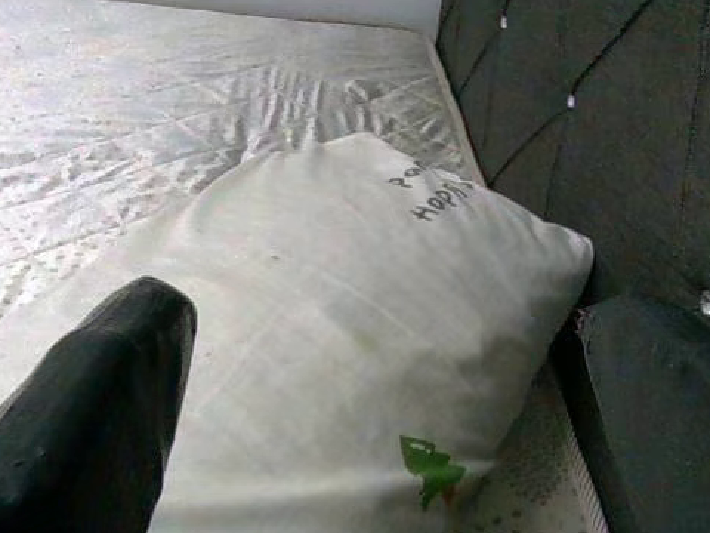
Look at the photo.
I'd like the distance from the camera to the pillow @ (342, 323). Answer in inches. 14
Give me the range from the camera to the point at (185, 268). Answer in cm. 40
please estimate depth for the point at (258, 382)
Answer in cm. 33
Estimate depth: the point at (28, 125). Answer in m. 0.83
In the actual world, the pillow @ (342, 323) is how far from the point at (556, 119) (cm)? 39
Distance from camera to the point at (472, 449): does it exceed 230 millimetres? yes
